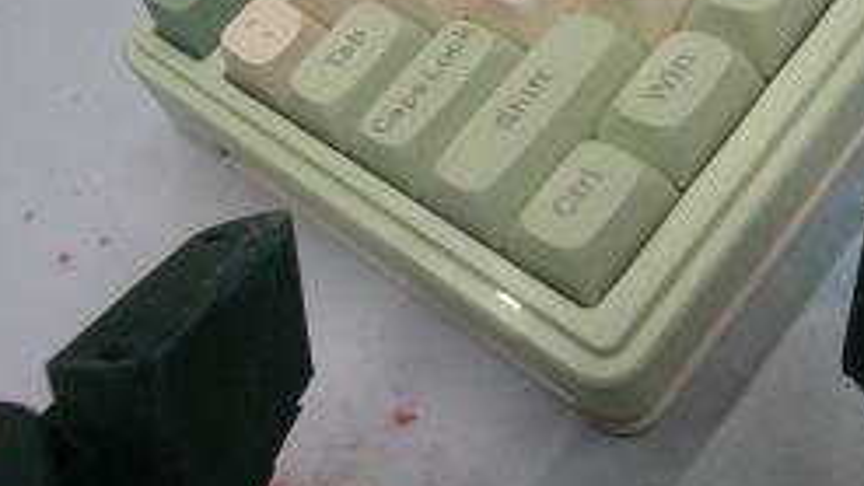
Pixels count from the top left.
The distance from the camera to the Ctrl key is 0.111 m.
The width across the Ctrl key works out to 0.022 m.
